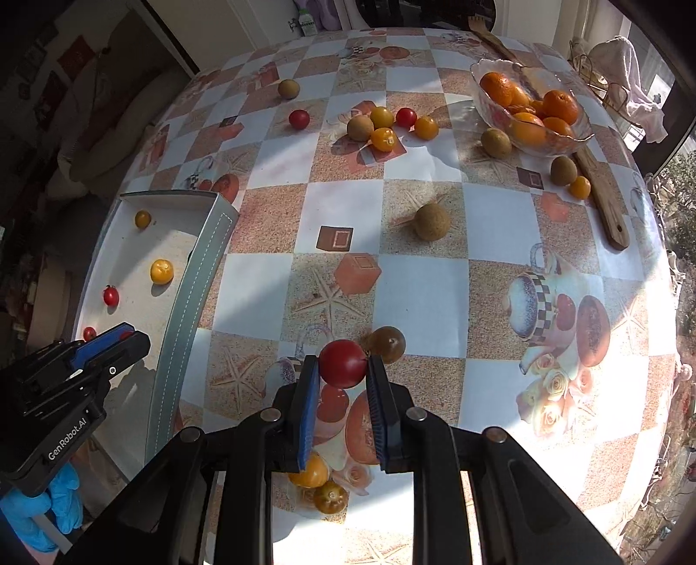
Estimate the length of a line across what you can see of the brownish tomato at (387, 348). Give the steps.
Actual size ≈ 2.3 cm
Edge pixels: (376, 329), (395, 362)
Size in pixels = √((395 − 376)² + (362 − 329)²) = 38 px
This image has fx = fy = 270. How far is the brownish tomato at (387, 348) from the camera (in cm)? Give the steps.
Distance from the camera = focal length × actual size / size in pixels = 270 × 2.3 / 38 = 16.3 cm
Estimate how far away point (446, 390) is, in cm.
15.3
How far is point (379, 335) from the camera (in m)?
0.15
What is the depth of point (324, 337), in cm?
17.9
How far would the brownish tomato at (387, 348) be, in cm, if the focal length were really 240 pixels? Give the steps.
Distance from the camera = focal length × actual size / size in pixels = 240 × 2.3 / 38 = 14.5 cm
